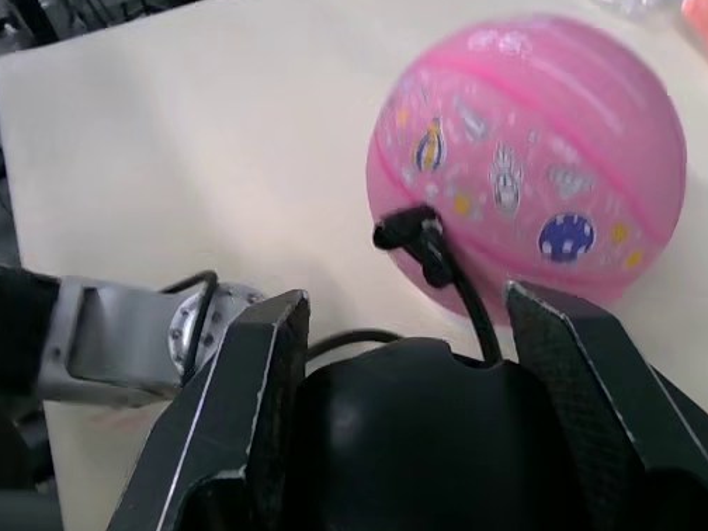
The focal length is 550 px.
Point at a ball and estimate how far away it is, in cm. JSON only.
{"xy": [531, 128], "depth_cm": 24.4}
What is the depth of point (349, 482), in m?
0.07
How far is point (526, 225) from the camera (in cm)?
25.1
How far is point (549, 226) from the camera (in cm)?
25.0
